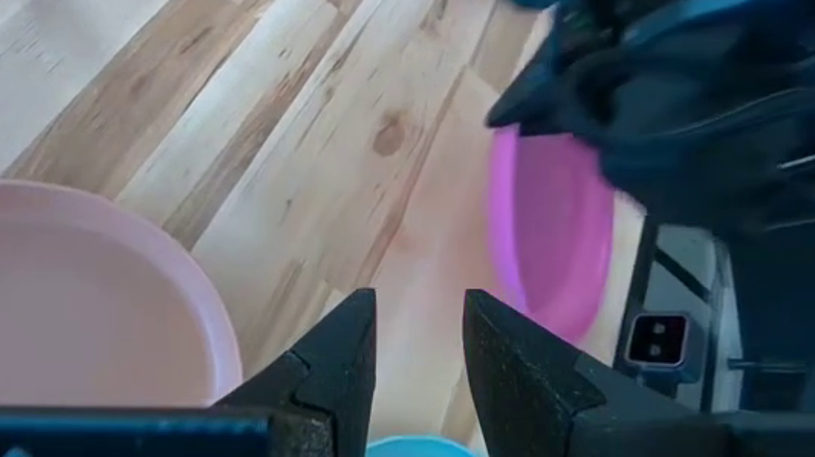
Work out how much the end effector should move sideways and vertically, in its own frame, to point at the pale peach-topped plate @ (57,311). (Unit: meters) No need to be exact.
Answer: The gripper should go 0.16 meters to the left and 0.06 meters down.
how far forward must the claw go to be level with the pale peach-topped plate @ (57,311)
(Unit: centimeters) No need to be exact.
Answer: 10 centimeters forward.
